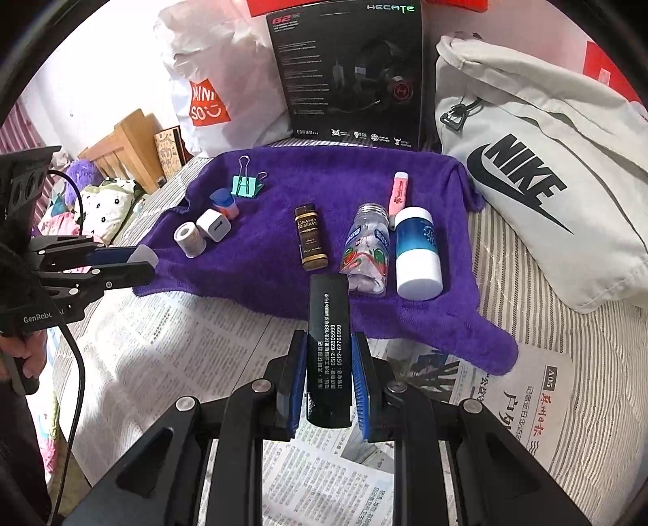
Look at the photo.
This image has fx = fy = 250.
Point 126,250 is how far from the camera?
(1) 7.1 cm
(2) 3.3 cm
(3) 33.4 cm
(4) 15.4 cm
Answer: (4) 15.4 cm
Estimate the distance from the camera to point 135,272.
(1) 14.0 cm
(2) 9.8 cm
Answer: (1) 14.0 cm
Point 146,305 further away than point 452,306?
(1) Yes
(2) No
Answer: (1) Yes
Give me the direct distance from point 146,305 to point 316,154.
(1) 8.3 cm
(2) 15.3 cm
(3) 28.4 cm
(4) 4.4 cm
Answer: (3) 28.4 cm
Compute the norm of the vector from point 211,413 to point 239,264.
(1) 19.0 cm
(2) 8.7 cm
Answer: (1) 19.0 cm
what's the gap in depth from point 239,264 to point 316,154
(1) 54.6 cm
(2) 24.9 cm
(3) 5.2 cm
(4) 11.4 cm
Answer: (3) 5.2 cm
